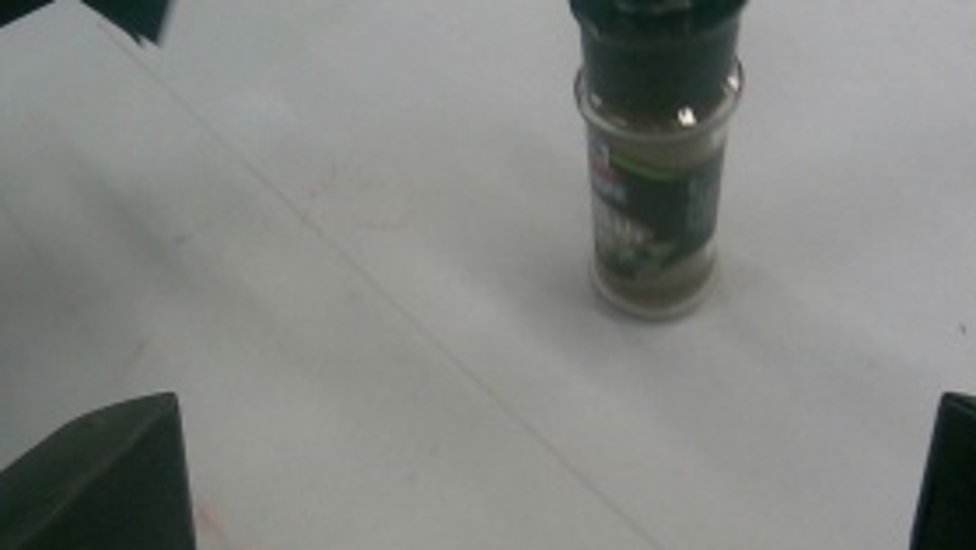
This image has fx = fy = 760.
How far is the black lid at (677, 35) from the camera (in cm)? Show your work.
Physical size ~ 3.4 cm
Endpoints: (582, 35), (736, 35)
Apparent size = 736 - 582 = 154 px
Distance = focal length * physical size / apparent size = 760 * 3.4 / 154 = 16.8 cm
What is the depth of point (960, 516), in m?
0.085
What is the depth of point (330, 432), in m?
0.244
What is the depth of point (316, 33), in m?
0.376
